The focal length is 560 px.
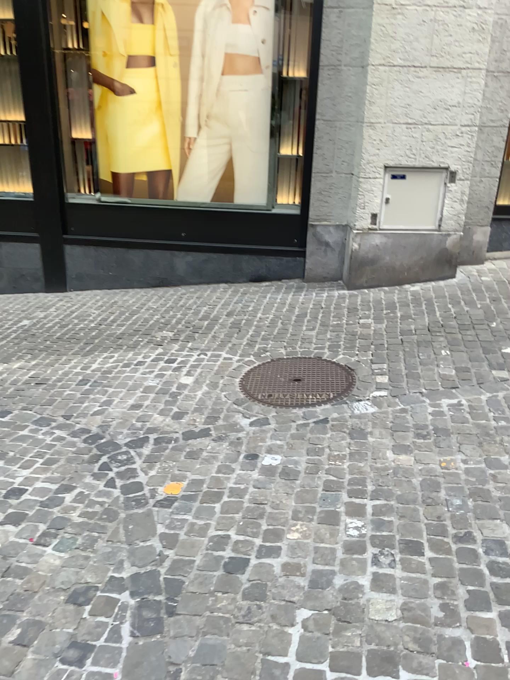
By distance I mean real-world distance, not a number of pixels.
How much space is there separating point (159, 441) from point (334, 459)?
0.92 m

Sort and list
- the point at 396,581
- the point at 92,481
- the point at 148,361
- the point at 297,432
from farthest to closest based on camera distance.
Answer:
the point at 148,361
the point at 297,432
the point at 92,481
the point at 396,581

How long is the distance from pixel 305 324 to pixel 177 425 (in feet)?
5.38

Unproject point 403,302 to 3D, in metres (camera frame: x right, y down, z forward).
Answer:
(1.21, -0.24, 4.55)

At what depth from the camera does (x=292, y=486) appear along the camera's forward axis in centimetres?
247

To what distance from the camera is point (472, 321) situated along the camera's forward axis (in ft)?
13.3

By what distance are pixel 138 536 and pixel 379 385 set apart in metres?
1.72

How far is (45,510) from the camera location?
2404 mm

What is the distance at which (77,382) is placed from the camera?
3.71 meters

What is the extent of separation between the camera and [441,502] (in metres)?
2.27

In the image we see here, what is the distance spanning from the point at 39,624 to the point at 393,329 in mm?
3009

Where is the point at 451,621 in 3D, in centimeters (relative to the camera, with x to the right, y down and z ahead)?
(60, 88, 172)

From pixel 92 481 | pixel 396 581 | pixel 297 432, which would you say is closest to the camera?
pixel 396 581

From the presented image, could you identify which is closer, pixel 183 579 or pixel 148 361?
pixel 183 579

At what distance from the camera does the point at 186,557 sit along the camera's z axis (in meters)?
2.09

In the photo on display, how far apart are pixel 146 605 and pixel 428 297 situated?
11.3ft

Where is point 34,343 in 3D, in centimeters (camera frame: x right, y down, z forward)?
(-174, 8, 446)

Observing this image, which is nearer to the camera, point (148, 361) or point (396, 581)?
point (396, 581)

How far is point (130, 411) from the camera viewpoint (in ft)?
10.7

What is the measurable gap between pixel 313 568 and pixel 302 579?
2.4 inches

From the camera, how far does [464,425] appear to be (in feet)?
9.30

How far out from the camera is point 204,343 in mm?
4199
